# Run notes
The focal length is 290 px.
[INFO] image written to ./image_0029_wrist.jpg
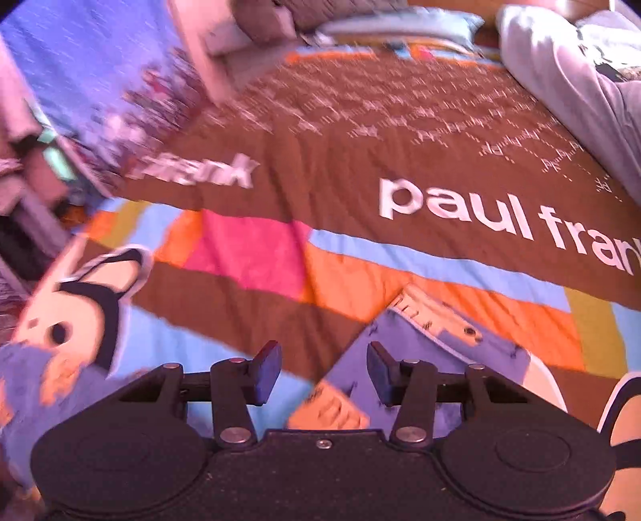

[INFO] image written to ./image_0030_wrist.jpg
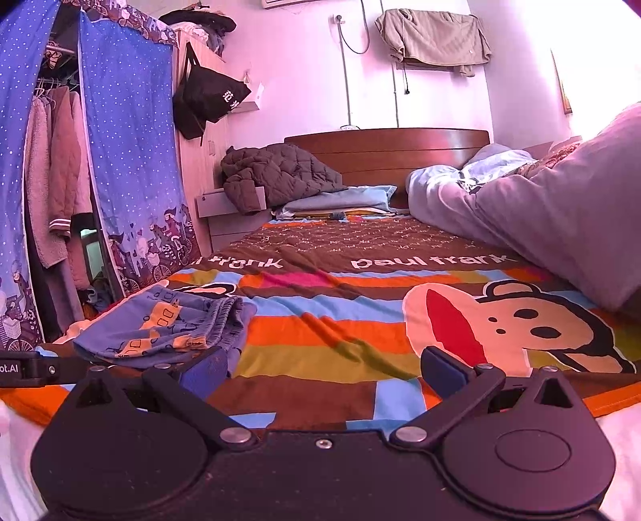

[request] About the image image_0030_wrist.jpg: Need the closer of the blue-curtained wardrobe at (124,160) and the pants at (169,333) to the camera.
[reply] the pants
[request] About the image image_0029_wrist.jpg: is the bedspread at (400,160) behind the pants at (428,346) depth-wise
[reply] yes
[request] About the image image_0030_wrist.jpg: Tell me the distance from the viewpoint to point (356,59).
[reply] approx. 70.3 inches
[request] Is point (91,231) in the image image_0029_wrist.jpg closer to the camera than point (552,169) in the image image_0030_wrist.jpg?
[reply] yes
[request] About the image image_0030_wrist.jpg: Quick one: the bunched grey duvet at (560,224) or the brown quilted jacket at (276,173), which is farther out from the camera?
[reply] the brown quilted jacket
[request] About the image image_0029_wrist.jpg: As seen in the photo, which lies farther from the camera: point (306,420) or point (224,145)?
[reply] point (224,145)
